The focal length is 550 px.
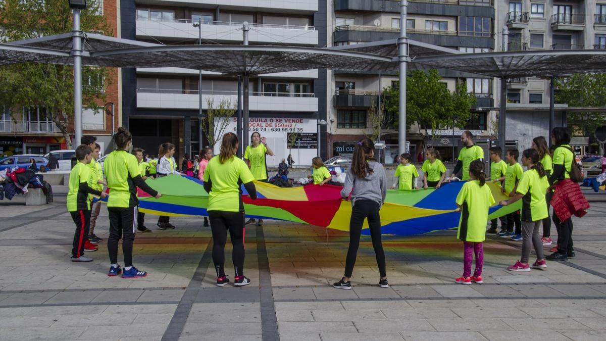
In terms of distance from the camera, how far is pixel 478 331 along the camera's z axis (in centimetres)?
516

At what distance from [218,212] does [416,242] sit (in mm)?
4915

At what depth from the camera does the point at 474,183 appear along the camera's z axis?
285 inches

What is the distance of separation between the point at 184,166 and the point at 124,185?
45.6 feet

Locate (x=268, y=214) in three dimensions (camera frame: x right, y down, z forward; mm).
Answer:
(-517, 666, 8336)

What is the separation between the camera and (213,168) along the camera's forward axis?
268 inches

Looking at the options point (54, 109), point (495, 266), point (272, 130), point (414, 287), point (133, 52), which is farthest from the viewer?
point (272, 130)

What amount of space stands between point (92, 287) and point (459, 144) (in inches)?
1436

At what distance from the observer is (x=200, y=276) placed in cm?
753

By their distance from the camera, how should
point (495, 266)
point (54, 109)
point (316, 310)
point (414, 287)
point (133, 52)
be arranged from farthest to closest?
point (54, 109) > point (133, 52) > point (495, 266) > point (414, 287) > point (316, 310)

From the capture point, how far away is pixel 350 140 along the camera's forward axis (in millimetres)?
52000

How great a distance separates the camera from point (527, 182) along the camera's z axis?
7777 millimetres

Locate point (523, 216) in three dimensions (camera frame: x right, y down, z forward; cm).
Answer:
(317, 66, 788)

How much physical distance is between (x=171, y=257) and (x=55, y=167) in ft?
85.1

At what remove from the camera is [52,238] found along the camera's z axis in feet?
35.0

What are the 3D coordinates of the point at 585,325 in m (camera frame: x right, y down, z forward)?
(2.77, 1.51, 5.38)

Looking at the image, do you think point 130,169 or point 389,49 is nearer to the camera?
point 130,169

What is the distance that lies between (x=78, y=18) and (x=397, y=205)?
11616 mm

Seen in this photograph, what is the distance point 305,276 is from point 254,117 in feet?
136

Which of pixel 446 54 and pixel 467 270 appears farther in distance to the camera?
pixel 446 54

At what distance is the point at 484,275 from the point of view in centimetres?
767

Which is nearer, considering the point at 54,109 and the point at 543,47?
the point at 54,109

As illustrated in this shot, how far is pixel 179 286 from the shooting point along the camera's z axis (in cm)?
691
